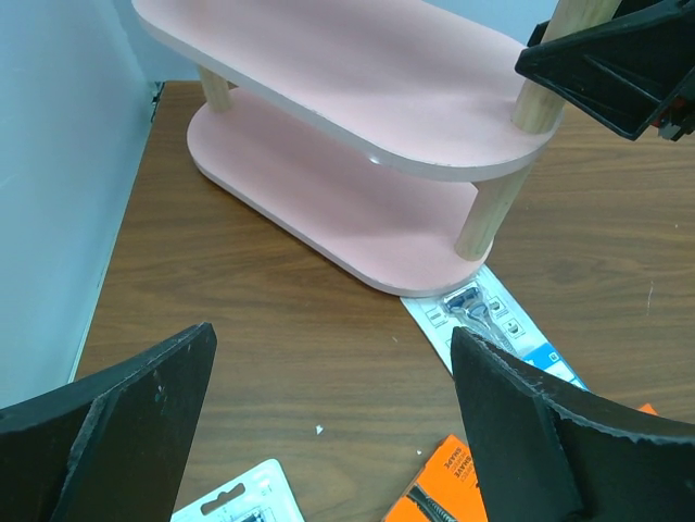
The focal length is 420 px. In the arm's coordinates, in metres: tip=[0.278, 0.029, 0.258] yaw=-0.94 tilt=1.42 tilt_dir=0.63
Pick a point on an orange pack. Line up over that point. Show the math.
Orange pack: pixel (445, 489)
Spot straight below the gripper: (336, 453)
Gap right in the picture ≈ 0.086 m
Gap up in the picture ≈ -0.030 m
Picture right, in the arm's axes = (cos(yaw), sin(yaw)) = (cos(-0.94), sin(-0.94)) = (0.590, -0.808)
Picture up, in the arm's axes = (-sin(yaw), cos(yaw)) = (0.808, 0.590)
Move = gap right × picture right + gap up × picture up = 0.086 × (0.590, -0.808) + (-0.030) × (0.808, 0.590) = (0.026, -0.087) m
Goal = tip + move = (0.278, 0.029) + (0.026, -0.087) = (0.304, -0.058) m
Length of the move = √(0.026² + (-0.087)²) = 0.091 m
Lined up to begin with (within 0.02 m)? 0.091 ≥ 0.02, so no
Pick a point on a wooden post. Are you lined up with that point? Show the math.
Wooden post: pixel (539, 106)
Spot straight below the gripper: (336, 453)
Gap right in the picture ≈ 0.130 m
Gap up in the picture ≈ 0.175 m
Picture right, in the arm's axes = (cos(yaw), sin(yaw)) = (cos(-0.94), sin(-0.94)) = (0.590, -0.808)
Picture up, in the arm's axes = (-sin(yaw), cos(yaw)) = (0.808, 0.590)
Move = gap right × picture right + gap up × picture up = 0.130 × (0.590, -0.808) + 0.175 × (0.808, 0.590) = (0.218, -0.002) m
Goal = tip + move = (0.278, 0.029) + (0.218, -0.002) = (0.496, 0.027) m
Length of the move = √(0.218² + (-0.002)²) = 0.218 m
Lined up (within 0.02 m)? 0.218 ≥ 0.02, so no
